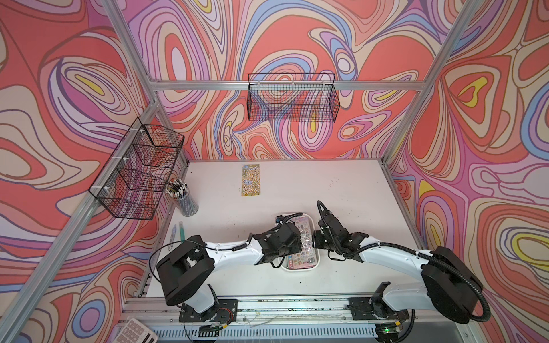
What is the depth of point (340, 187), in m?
1.109
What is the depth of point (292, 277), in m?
0.817
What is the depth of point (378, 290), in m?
0.678
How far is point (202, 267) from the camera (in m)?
0.434
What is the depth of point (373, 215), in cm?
100.0
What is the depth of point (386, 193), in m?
1.090
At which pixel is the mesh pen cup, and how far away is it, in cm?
(188, 207), 95.7 cm
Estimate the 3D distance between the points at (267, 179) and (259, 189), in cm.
8.1
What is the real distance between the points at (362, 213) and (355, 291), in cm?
35.6
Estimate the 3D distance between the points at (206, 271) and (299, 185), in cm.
74.7
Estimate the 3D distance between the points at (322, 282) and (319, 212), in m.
0.325
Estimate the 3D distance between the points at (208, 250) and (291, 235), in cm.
27.7
